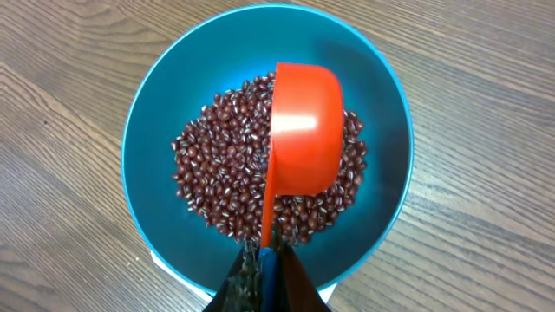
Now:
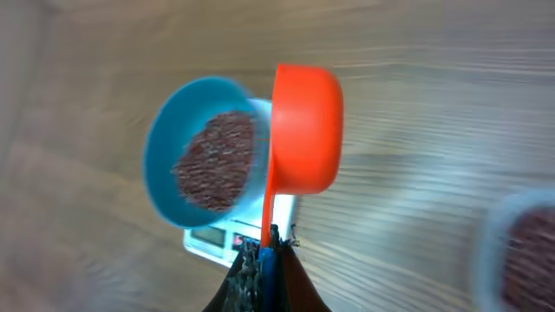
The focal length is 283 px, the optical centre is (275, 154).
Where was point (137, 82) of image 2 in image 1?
out of view
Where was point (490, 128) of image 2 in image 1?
out of view
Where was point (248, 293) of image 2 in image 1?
on the gripper
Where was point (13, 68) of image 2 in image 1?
out of view
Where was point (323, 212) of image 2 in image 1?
[388, 278]
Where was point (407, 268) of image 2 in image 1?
out of view
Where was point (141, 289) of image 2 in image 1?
[55, 284]
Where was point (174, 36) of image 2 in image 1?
out of view
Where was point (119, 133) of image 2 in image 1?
[69, 28]
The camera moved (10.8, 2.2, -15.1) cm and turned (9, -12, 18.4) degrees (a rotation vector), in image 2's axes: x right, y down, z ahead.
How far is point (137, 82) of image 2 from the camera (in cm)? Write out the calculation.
In image 1: out of view, so can't triangulate
Estimated depth ≈ 55.1 cm
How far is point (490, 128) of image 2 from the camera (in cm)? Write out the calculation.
In image 1: out of view, so can't triangulate
Estimated depth ≈ 27.2 cm
